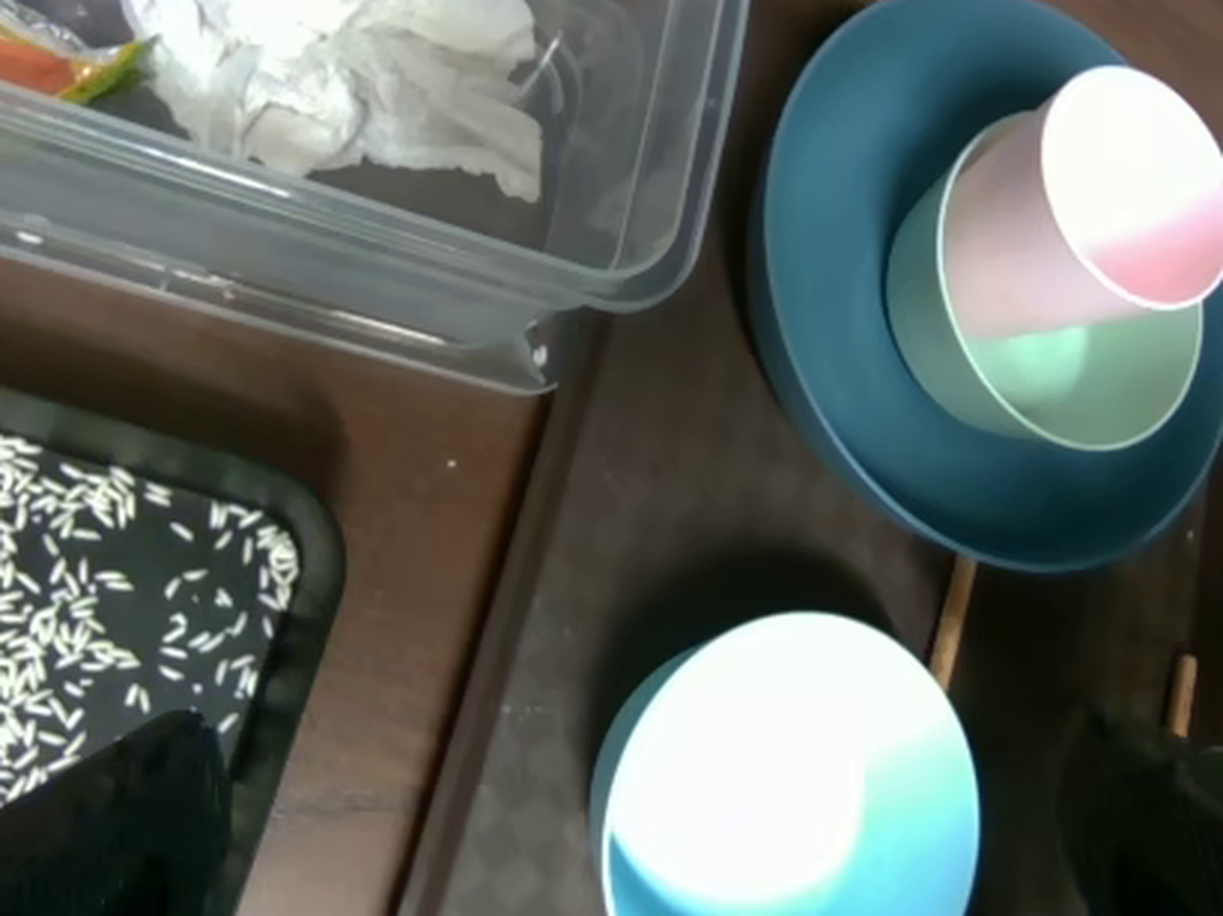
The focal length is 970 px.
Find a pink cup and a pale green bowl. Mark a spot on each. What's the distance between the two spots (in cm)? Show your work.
Pink cup: pixel (1093, 201), depth: about 30.5 cm
Pale green bowl: pixel (1081, 386), depth: about 34.2 cm
Difference across the image: about 5.9 cm
Depth difference = 34.2 - 30.5 = 3.7 cm
Straight-line distance = sqrt(difference across the image^2 + depth difference^2) = sqrt(5.9^2 + 3.7^2) = 7.0 cm
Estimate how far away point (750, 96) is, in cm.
35.3
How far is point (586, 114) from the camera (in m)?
0.310
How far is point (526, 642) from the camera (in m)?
0.294
